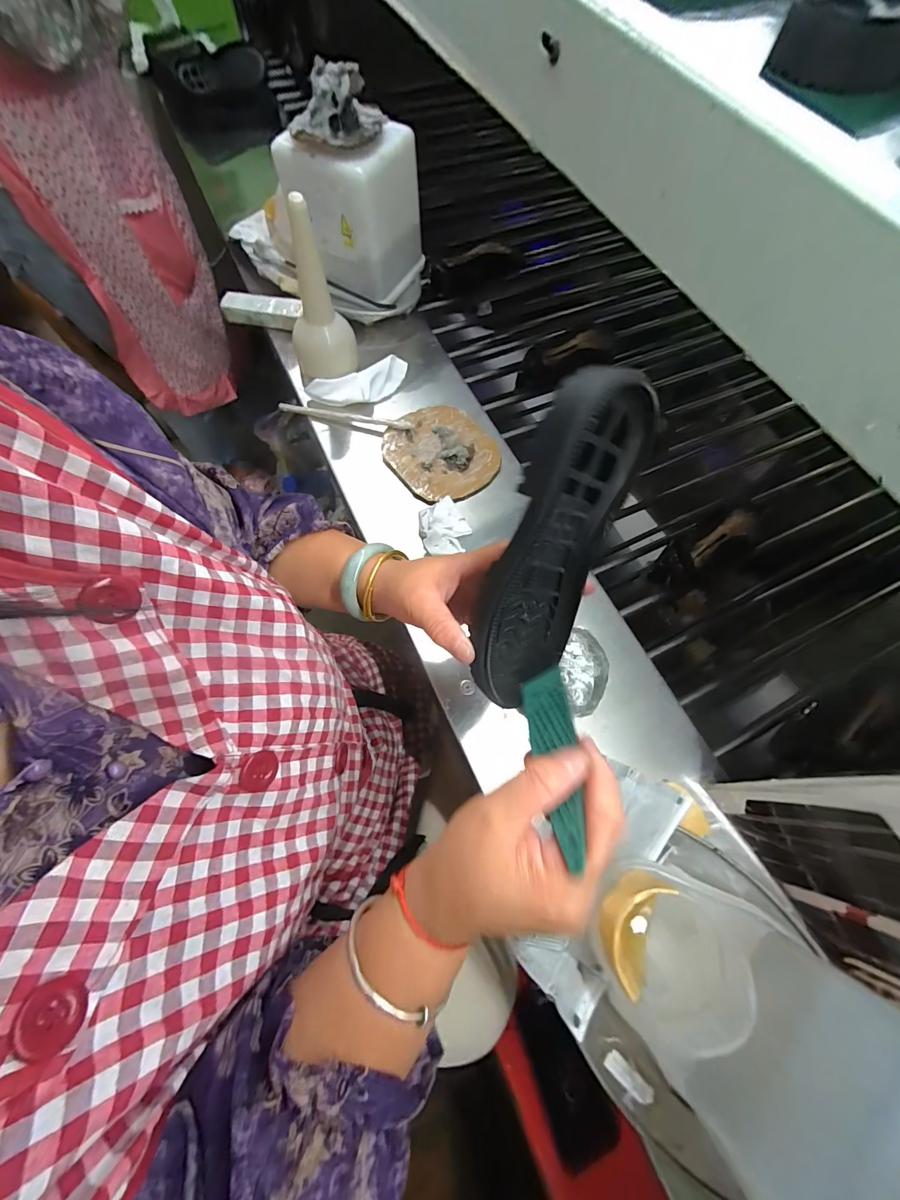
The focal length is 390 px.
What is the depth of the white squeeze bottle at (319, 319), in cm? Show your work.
Opposite edges: (290, 192), (337, 379)
Actual size ≈ 25.7 cm
Size in pixels = √((337 - 290)² + (379 - 192)²) = 193 px
Depth = focal length · actual size / size in pixels = 390 · 25.7 / 193 = 51.9 cm
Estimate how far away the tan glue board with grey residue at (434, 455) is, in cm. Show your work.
Opposite edges: (405, 414), (475, 495)
Actual size ≈ 14.8 cm
Size in pixels = √((475 - 405)² + (495 - 414)²) = 107 px
Depth = focal length · actual size / size in pixels = 390 · 14.8 / 107 = 53.9 cm
